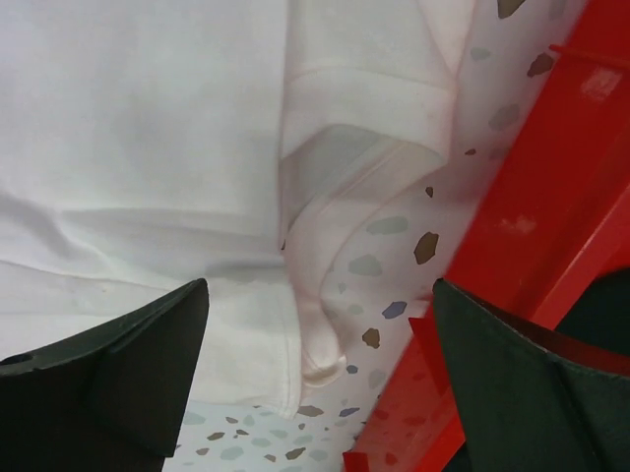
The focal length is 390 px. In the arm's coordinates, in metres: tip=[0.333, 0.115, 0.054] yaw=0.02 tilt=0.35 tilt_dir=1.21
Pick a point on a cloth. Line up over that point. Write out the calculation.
Cloth: pixel (152, 115)
Going straight down, the gripper lands at: (306, 227)
Error right in the image ≈ -0.061 m
Error up in the image ≈ 0.056 m
Image right, in the arm's axes = (cos(yaw), sin(yaw)) = (cos(0.02), sin(0.02)) = (1.000, 0.020)
Image up, in the arm's axes = (-sin(yaw), cos(yaw)) = (-0.020, 1.000)
Move = error right × image right + error up × image up = -0.061 × (1.000, 0.020) + 0.056 × (-0.020, 1.000) = (-0.062, 0.055) m
Goal = tip + move = (0.333, 0.115) + (-0.062, 0.055) = (0.271, 0.170) m
Distance to move = √((-0.062)² + 0.055²) = 0.083 m
Lined up already (within 0.02 m)? 0.083 ≥ 0.02, so no
